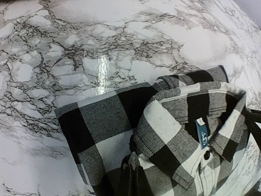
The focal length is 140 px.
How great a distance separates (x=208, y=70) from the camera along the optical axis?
0.587 ft

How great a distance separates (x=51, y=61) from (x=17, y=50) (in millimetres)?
51

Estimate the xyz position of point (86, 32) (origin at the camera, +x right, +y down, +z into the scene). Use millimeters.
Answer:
(-56, -83, 147)

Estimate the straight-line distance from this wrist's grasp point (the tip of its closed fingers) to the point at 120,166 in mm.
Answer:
35

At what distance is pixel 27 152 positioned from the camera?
11.7 centimetres

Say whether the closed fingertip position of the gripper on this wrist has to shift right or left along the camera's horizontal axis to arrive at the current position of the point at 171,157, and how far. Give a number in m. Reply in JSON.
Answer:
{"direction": "right", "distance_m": 0.034}

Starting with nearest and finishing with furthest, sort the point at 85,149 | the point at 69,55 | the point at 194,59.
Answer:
the point at 85,149 < the point at 69,55 < the point at 194,59

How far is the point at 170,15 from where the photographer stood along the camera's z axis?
19.3 centimetres

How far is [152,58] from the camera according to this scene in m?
0.176

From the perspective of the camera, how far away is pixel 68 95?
138 millimetres

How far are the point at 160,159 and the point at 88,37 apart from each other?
15.4 centimetres

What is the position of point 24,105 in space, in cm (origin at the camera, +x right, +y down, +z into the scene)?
(-12.0, 0.5, 11.9)

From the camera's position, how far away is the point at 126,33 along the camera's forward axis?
0.165 metres

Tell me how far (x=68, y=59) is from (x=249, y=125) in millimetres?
265

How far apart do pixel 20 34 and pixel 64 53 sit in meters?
0.069

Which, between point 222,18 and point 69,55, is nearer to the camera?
point 69,55

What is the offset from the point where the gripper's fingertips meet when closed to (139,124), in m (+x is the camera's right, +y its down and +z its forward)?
(0.004, -0.033, 0.024)

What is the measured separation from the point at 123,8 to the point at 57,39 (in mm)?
101

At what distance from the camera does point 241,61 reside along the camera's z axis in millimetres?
276

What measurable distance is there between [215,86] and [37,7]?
250 mm

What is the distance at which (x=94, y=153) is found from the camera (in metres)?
0.117

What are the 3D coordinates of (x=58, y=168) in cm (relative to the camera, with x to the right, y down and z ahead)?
(-8.6, 7.8, 12.9)

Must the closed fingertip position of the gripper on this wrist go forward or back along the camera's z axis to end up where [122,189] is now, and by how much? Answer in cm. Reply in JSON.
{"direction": "back", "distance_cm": 3.0}

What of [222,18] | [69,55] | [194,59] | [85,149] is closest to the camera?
[85,149]

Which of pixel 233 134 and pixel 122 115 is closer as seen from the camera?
pixel 122 115

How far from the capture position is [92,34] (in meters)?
0.149

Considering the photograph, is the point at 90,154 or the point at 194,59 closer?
the point at 90,154
